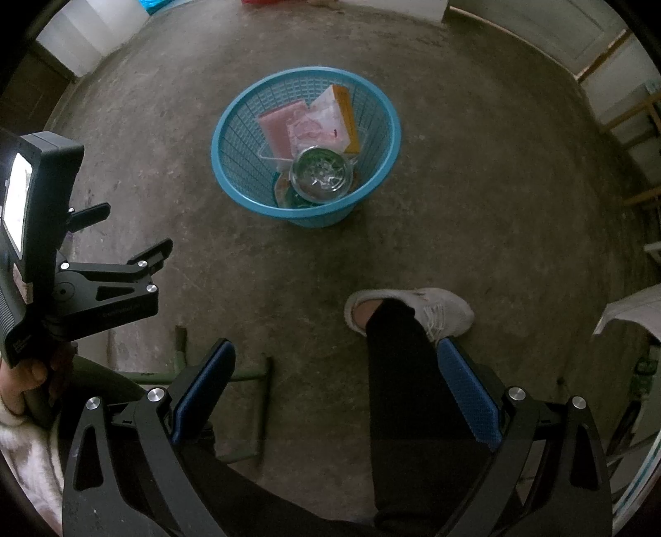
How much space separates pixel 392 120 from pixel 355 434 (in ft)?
1.895

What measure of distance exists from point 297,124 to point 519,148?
1.962 ft

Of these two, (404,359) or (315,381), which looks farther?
(315,381)

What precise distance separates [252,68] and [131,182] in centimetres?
47.9

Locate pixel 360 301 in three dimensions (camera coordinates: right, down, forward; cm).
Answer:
(4.6, 4.5, 45.3)

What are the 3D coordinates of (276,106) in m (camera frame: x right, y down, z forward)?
(-0.097, -0.282, 0.352)

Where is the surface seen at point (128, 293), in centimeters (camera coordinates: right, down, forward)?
(-12.9, 1.1, 12.2)

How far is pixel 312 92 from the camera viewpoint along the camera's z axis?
342 mm

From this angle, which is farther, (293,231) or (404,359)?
(293,231)

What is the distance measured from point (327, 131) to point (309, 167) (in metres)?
0.071

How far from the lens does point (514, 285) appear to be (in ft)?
1.579

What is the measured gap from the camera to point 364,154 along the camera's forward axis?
14.94 inches

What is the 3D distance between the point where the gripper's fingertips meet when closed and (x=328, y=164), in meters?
0.217

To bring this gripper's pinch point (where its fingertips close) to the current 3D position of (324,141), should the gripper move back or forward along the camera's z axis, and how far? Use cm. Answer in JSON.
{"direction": "forward", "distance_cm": 16.8}

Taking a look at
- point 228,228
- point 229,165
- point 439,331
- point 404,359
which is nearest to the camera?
point 404,359

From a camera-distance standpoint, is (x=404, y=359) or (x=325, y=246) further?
(x=325, y=246)

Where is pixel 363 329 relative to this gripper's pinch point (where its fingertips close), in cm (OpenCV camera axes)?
(5.0, 5.7, 31.8)

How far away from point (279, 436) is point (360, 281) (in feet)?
1.267

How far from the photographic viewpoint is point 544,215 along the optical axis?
485mm

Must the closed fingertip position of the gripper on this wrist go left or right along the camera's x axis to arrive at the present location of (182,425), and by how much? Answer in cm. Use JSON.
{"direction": "left", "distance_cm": 4.6}

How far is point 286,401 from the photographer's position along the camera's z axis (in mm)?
485

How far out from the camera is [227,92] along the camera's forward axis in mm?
530

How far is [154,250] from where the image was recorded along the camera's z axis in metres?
0.167

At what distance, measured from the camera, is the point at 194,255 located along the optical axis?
506 millimetres

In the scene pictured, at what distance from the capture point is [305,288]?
0.495m

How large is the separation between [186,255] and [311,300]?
0.995 feet

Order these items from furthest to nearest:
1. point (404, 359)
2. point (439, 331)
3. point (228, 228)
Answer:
point (228, 228) → point (439, 331) → point (404, 359)
